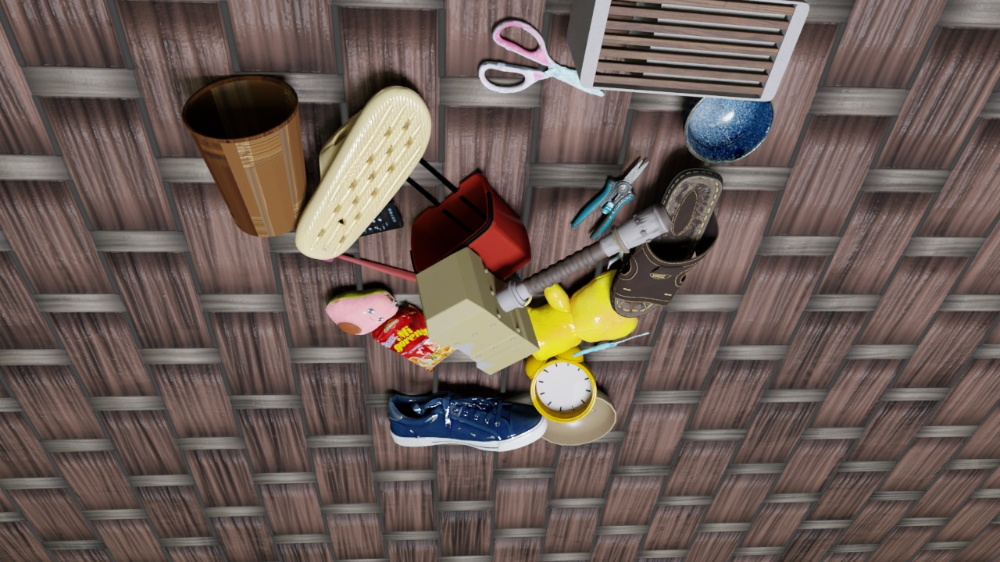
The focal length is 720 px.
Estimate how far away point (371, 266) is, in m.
1.093
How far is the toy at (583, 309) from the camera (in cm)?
114.7
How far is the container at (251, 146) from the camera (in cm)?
90.3
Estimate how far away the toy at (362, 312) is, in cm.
113.0
